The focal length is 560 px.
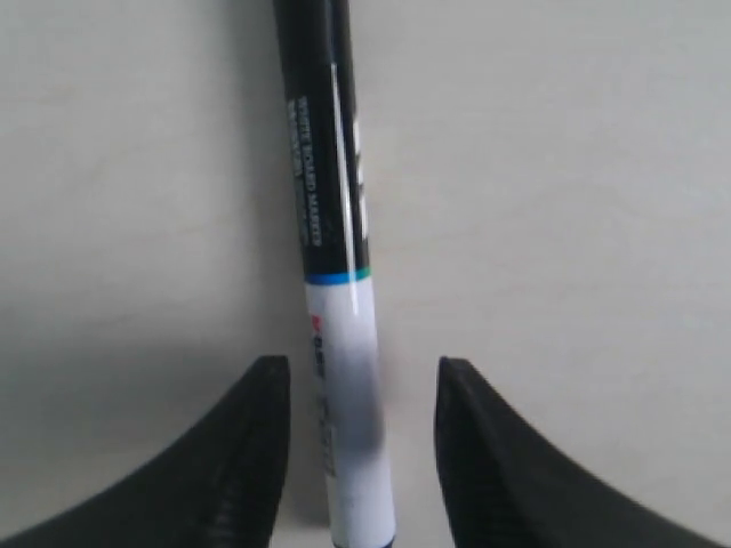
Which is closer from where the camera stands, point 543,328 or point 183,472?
point 183,472

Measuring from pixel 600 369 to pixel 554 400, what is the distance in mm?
13

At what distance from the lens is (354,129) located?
0.12 meters

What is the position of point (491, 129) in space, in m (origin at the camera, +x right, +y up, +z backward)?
(0.029, 0.027, -0.127)

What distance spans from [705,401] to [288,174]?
0.381ft

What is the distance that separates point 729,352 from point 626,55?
76mm

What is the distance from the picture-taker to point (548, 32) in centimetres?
12.4

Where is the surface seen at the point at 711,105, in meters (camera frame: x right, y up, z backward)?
(0.078, 0.032, -0.127)

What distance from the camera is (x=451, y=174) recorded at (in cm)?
12.9

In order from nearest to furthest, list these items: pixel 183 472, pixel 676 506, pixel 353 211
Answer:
pixel 183 472 → pixel 353 211 → pixel 676 506

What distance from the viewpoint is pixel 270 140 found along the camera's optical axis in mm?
127

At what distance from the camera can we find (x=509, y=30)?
0.12 m

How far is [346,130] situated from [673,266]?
0.08m

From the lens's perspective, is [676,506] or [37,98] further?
[676,506]

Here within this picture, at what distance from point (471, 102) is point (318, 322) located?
6.0 centimetres

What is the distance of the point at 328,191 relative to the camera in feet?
0.38

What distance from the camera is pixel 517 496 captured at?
0.07 metres

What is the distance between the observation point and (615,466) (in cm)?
14.3

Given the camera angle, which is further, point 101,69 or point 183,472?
point 101,69

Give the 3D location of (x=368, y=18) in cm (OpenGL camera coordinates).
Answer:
(0.1, 5.0, -12.3)

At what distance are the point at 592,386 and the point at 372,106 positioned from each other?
86 millimetres

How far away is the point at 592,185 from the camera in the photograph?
0.427ft

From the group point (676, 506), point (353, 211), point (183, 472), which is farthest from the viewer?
point (676, 506)
